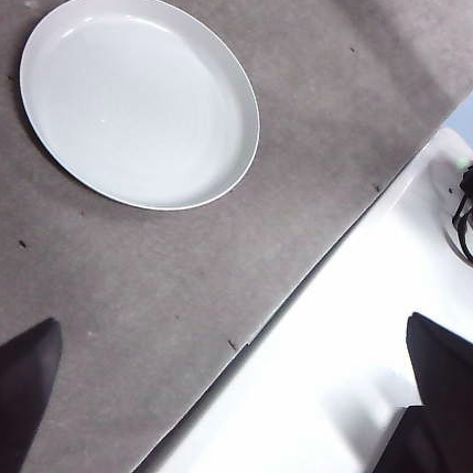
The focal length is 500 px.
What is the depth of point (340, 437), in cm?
37.8
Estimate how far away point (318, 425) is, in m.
0.373
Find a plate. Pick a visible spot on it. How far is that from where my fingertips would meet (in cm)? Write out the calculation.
Where the fingertips would meet: at (239, 329), depth ≈ 12.3 cm
Plate: at (139, 97), depth ≈ 39.6 cm
Ahead = object depth - fingertip depth = 39.6 - 12.3 = 27.3 cm
Right of the fingertips ≈ -7.7 cm
Down from the fingertips ≈ -11.8 cm
Distance = sqrt(ahead^2 + right^2 + down^2) = sqrt(27.3^2 + (-7.7)^2 + (-11.8)^2) = 30.7 cm
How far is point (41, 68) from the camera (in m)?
0.360
